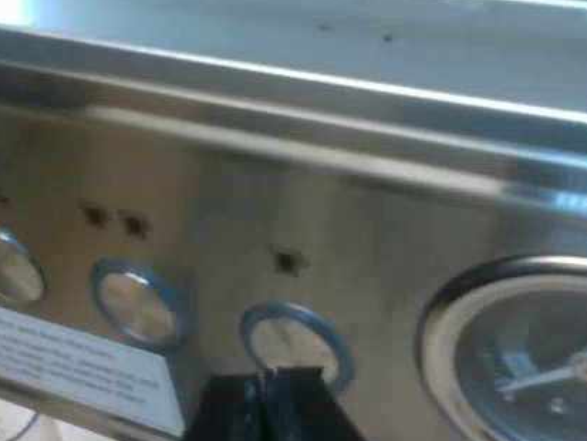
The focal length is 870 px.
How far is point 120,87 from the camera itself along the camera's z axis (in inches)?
4.96

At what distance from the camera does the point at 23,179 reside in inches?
5.71

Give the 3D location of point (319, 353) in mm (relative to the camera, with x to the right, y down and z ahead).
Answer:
(4, 22, 142)

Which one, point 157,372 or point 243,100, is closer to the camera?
point 243,100

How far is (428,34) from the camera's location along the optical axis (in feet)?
0.397

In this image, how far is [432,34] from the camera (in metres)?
0.121

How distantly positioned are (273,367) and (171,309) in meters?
0.020

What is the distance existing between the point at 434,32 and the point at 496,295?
0.037m

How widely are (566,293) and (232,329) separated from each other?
5.7 centimetres

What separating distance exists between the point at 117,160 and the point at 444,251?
0.169ft

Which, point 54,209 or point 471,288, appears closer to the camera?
point 471,288

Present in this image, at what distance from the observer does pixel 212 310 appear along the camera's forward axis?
0.480ft

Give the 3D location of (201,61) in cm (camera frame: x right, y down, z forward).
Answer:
(-1.3, -2.2, 12.2)

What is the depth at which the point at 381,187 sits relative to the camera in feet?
0.384

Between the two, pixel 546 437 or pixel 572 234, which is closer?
pixel 572 234

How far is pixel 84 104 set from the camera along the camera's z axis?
130 mm

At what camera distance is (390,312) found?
0.426 feet

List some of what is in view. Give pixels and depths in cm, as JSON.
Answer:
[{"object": "espresso machine", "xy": [358, 185], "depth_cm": 11.8}, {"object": "round button", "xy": [290, 335], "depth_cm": 14.2}]
